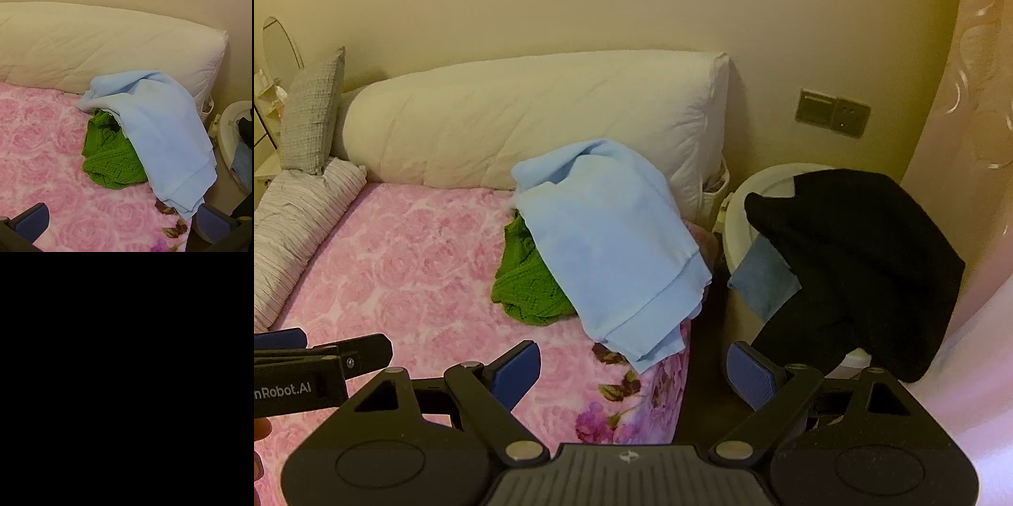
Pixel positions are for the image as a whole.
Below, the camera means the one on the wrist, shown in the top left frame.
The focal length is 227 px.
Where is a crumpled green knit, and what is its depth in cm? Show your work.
Location: (111, 157)
Opposite edges: (82, 165), (130, 141)
Span in pixels = √((130 − 82)² + (165 − 141)²) = 54 px
Real span ≈ 12.0 cm
Depth = focal length × real span / span in pixels = 227 × 12.0 / 54 = 50.4 cm
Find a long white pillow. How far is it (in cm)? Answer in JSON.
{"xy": [73, 47], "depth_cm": 61.0}
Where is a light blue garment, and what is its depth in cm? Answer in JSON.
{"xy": [158, 139], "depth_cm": 50.1}
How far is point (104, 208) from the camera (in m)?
0.488
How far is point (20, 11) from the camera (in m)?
0.593
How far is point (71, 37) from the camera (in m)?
0.598
